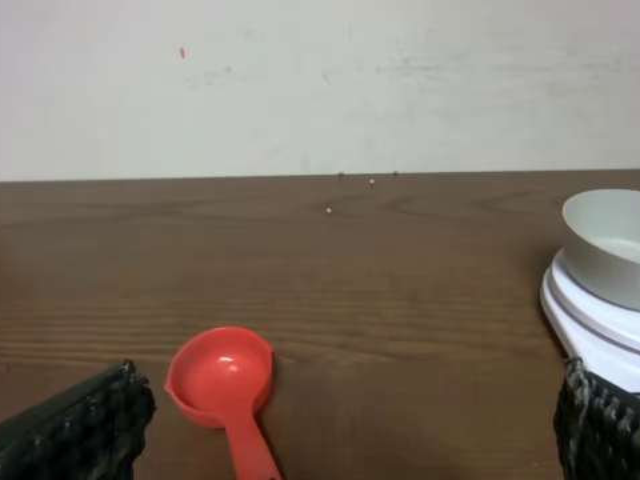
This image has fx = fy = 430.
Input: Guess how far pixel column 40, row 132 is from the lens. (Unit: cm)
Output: Maybe 61.0 centimeters.
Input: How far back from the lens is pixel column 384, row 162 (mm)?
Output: Its depth is about 601 millimeters.
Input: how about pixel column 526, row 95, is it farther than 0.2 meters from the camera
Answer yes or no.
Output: yes
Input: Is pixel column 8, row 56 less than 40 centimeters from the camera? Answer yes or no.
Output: no
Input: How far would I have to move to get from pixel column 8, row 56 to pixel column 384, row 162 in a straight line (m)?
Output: The distance is about 0.486 meters.
